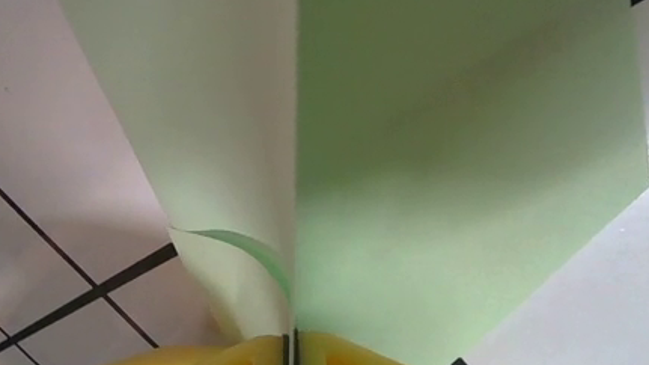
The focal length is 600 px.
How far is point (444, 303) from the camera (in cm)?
11.3
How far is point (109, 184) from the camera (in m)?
0.150
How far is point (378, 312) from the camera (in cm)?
12.1
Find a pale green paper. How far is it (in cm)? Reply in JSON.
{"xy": [475, 139], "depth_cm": 9.0}
